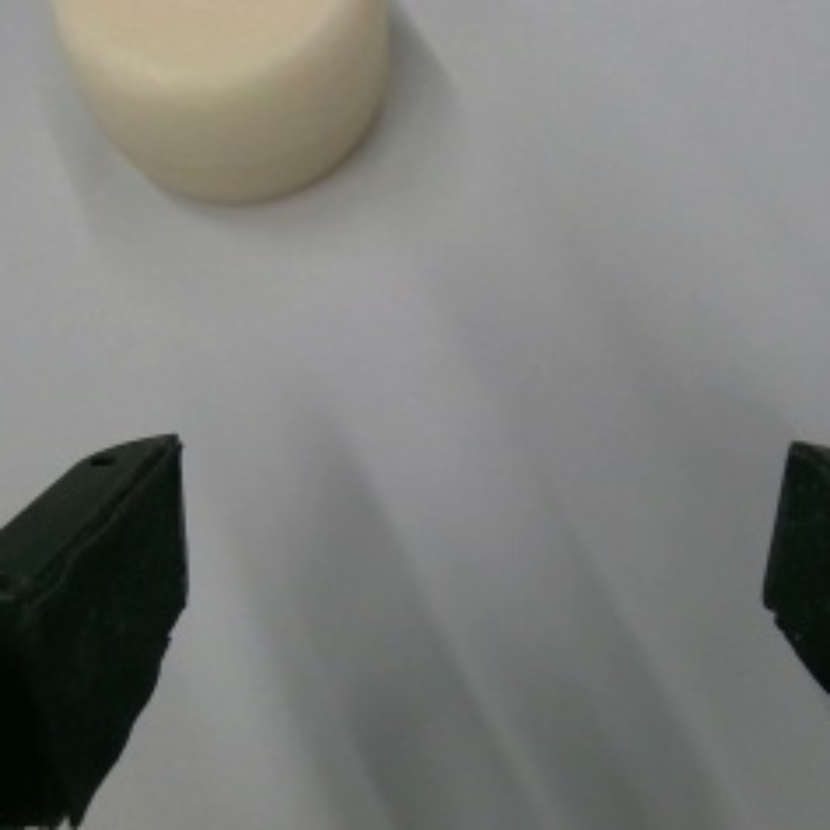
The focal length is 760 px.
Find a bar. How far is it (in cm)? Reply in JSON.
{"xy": [225, 85], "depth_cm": 13.5}
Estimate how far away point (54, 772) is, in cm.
6.5
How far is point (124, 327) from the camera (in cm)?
15.9
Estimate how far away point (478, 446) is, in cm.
14.6
